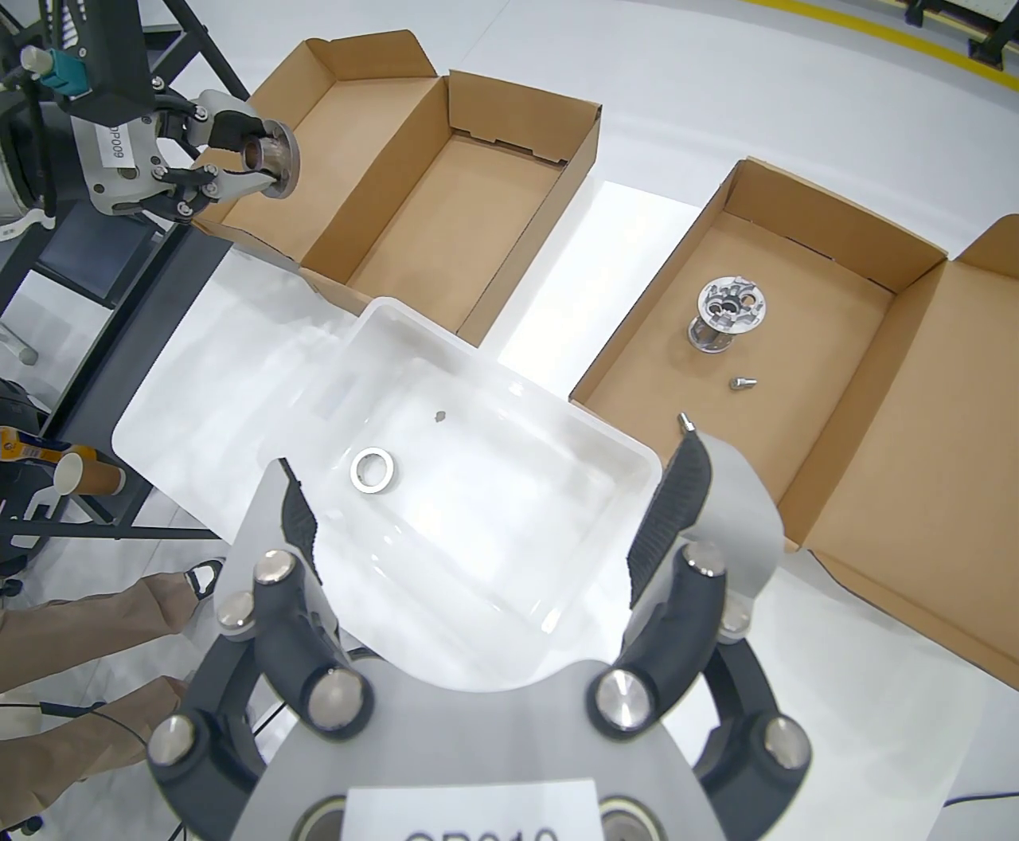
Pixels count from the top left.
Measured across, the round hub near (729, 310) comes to 5.4 centimetres.
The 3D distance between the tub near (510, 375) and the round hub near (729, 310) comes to 21.0 centimetres.
